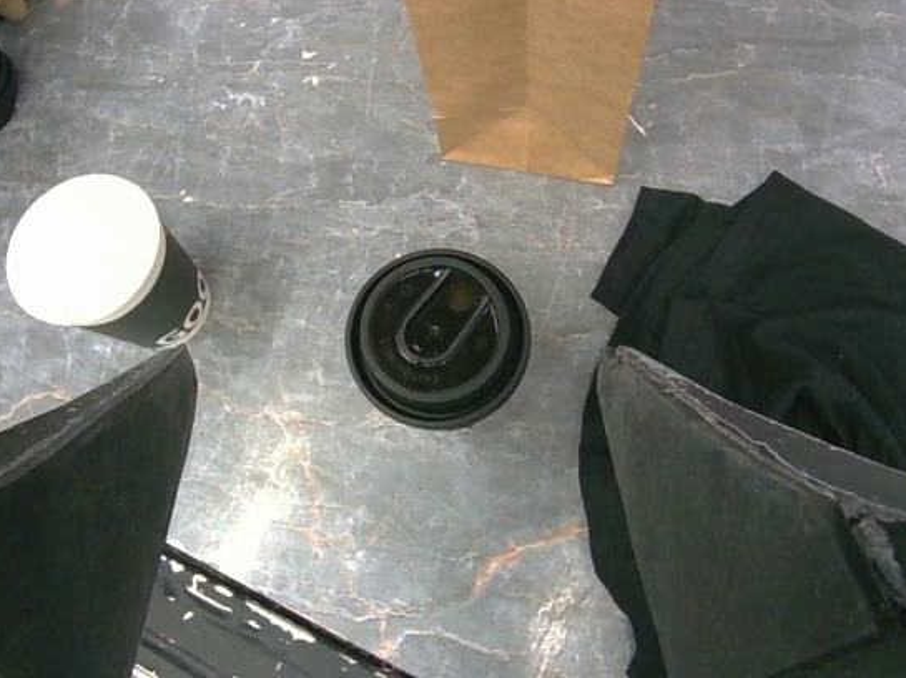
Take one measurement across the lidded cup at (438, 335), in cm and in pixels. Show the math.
True size ≈ 8.5 cm
Edges: (438, 250), (438, 429)
Size in the image = 429 − 250 = 179 px
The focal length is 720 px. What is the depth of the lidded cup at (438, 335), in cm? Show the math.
Distance = focal length × true size ÷ size in the image = 720 × 8.5 ÷ 179 = 34.2 cm
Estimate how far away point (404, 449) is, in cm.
43.9
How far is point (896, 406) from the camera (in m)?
0.340
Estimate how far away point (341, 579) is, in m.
0.418
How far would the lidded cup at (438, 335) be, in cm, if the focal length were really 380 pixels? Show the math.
Distance = focal length × true size ÷ size in the image = 380 × 8.5 ÷ 179 = 18.0 cm
